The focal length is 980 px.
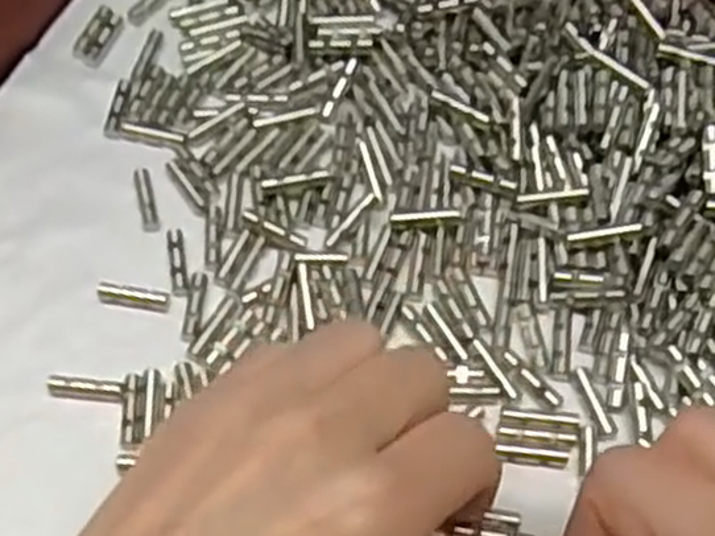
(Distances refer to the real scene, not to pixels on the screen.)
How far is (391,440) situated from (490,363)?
2.98 inches

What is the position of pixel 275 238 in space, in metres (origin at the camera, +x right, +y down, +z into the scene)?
(-0.024, -0.008, 0.280)

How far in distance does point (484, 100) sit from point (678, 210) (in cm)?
6.5

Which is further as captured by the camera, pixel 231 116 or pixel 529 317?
pixel 231 116

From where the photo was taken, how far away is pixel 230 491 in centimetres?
17.8

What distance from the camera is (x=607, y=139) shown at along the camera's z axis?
29.0 cm

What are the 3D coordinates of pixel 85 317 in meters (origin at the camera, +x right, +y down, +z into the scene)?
(-0.077, 0.014, 0.273)

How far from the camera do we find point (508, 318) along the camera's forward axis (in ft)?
0.886

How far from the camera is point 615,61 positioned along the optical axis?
302 millimetres

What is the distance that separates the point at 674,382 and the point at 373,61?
0.135m

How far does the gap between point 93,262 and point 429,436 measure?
127mm

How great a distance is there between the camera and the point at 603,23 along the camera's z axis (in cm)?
31.4

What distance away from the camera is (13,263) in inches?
11.02

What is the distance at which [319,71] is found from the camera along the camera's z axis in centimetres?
31.3

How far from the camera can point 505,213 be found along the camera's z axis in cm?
28.5

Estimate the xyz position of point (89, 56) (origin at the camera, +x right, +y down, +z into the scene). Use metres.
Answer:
(-0.087, -0.067, 0.320)

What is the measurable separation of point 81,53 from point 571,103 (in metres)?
0.155

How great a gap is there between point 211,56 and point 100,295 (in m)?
0.090

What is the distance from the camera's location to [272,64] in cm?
31.7
